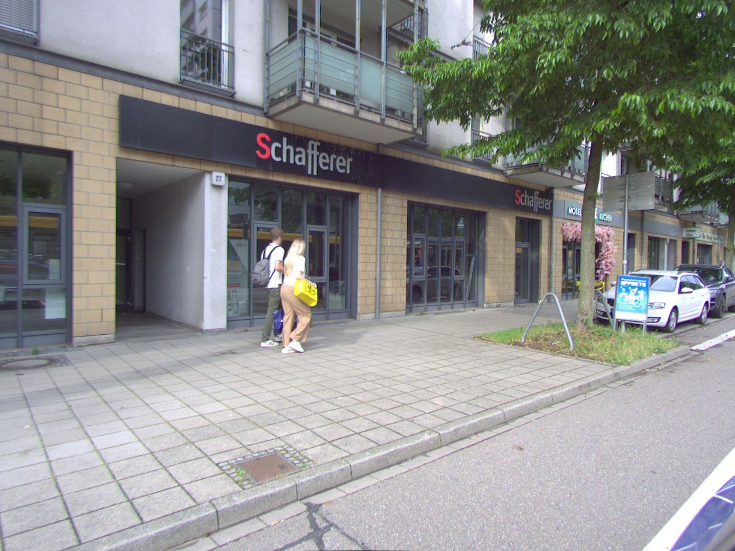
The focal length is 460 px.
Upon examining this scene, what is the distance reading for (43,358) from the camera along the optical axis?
630 centimetres

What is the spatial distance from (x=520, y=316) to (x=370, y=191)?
531cm

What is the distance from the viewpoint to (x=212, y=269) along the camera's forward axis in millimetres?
8652

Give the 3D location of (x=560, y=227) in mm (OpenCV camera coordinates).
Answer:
(7354, -1771, 17461)

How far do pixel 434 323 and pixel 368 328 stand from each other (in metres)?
1.88

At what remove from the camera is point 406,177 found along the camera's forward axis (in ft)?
38.2

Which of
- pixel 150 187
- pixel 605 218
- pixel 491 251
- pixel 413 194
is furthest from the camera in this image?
pixel 605 218

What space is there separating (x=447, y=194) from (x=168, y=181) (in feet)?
23.6

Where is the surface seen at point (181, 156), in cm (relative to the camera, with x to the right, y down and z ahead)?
(-333, -205, 808)

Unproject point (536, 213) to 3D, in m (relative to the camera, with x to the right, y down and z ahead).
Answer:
(6.02, -2.11, 16.28)

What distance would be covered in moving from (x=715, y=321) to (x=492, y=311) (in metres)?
6.61

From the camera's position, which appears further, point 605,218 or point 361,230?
point 605,218

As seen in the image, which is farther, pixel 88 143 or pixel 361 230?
pixel 361 230

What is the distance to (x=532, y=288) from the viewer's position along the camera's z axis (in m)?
17.0

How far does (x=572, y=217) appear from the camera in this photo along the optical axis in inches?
710

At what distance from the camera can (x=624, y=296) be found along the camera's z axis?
9483 millimetres

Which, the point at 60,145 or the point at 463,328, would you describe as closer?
the point at 60,145

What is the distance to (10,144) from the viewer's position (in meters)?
6.80

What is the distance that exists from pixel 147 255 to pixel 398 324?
6.46m

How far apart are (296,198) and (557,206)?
974 centimetres

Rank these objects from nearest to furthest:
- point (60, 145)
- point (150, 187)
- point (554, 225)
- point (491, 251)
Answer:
point (60, 145), point (150, 187), point (491, 251), point (554, 225)

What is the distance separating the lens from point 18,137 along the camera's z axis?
6560mm

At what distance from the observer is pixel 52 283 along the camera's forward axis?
23.7ft
